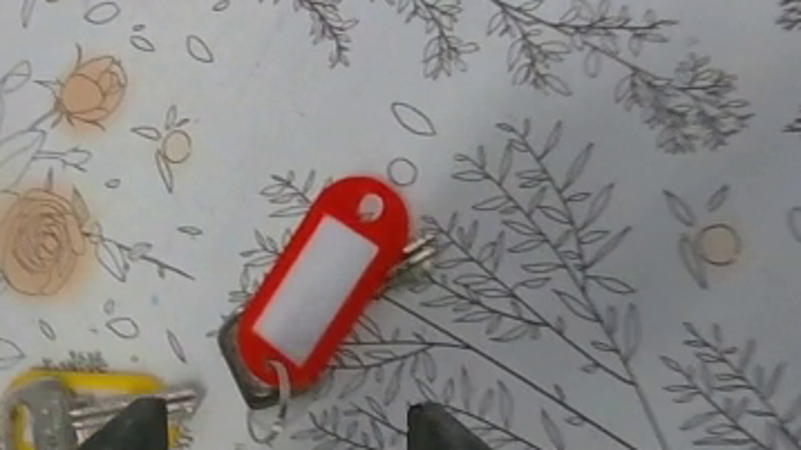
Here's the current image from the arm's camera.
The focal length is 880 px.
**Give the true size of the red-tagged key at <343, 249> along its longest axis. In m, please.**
Roughly 0.049 m.

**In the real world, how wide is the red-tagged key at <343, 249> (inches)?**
About 0.8 in across.

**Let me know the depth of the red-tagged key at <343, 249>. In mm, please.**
It's about 184 mm away.

